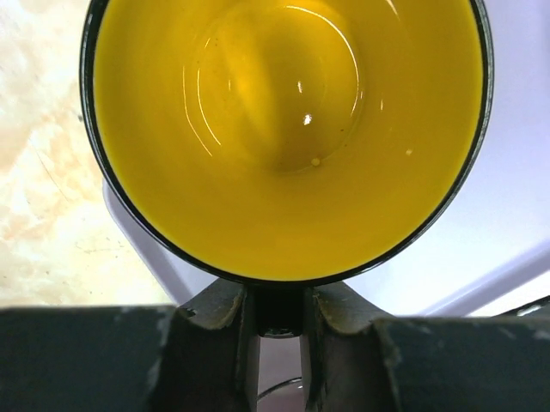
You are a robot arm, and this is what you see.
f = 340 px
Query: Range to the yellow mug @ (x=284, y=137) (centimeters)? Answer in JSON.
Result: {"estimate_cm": 15.3}
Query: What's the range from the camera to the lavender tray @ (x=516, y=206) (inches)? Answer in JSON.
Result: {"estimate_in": 9.5}
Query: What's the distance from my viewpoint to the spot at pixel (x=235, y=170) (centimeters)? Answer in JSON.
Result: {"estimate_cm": 13.7}
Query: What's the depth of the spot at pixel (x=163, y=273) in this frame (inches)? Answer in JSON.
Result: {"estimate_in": 8.6}
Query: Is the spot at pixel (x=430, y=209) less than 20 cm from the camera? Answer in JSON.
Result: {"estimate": true}
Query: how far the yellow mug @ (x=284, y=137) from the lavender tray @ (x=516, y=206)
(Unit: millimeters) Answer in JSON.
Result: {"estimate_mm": 193}
